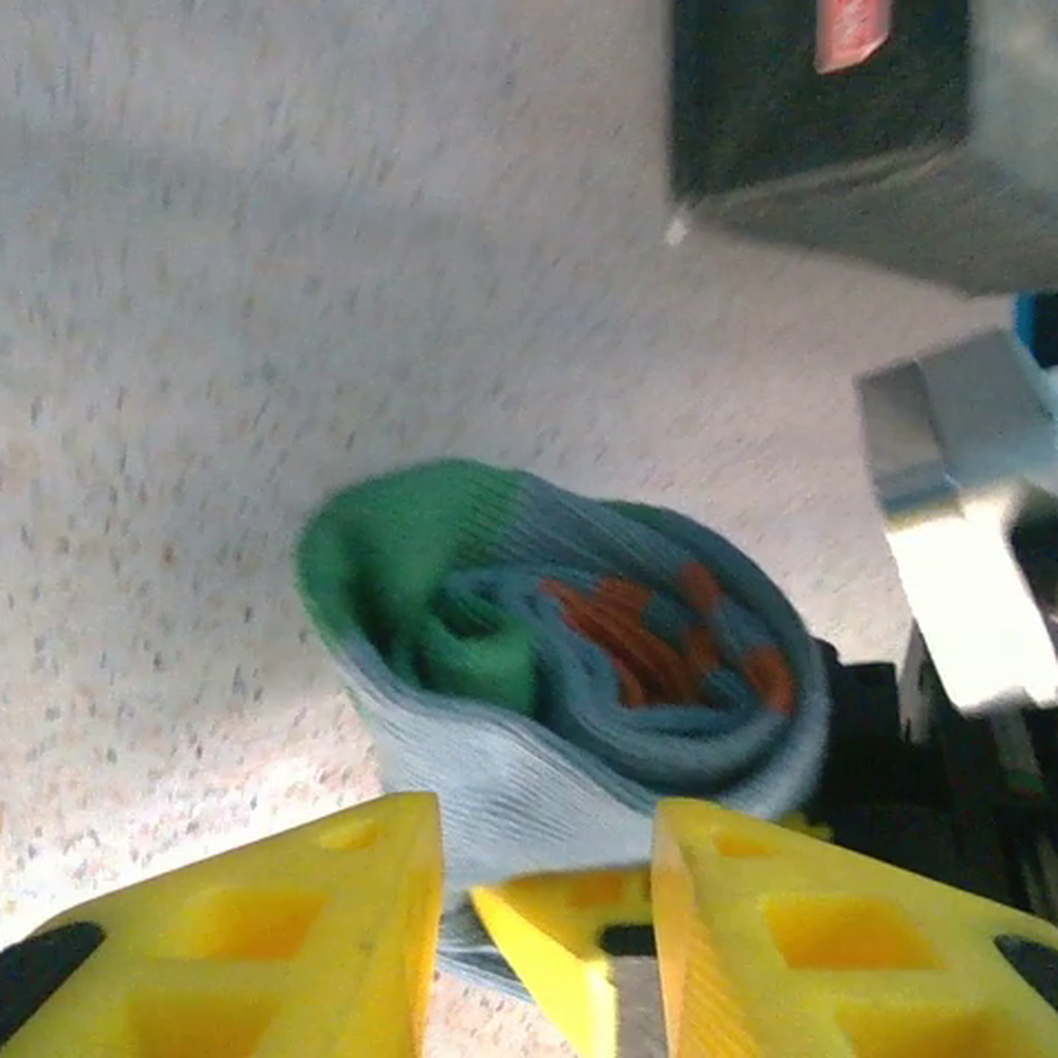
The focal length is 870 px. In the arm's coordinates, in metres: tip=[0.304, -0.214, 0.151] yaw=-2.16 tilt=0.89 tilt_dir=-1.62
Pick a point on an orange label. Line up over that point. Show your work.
Orange label: at (851, 29)
Spot straight below the gripper: (89, 652)
Error right in the image: about 0.204 m
Error up in the image: about 0.182 m
Image right, in the arm's axes = (cos(yaw), sin(yaw)) = (cos(-2.16), sin(-2.16)) = (-0.556, -0.831)
Image up, in the arm's axes = (-sin(yaw), cos(yaw)) = (0.831, -0.556)
Move = error right * image right + error up * image up = 0.204 * (-0.556, -0.831) + 0.182 * (0.831, -0.556) = (0.038, -0.271) m
Target = tip + move = (0.304, -0.214) + (0.038, -0.271) = (0.342, -0.485) m
Distance to move = sqrt(0.038^2 + (-0.271)^2) = 0.274 m
Already lined up (within 0.02 m)? 0.274 >= 0.02, so no
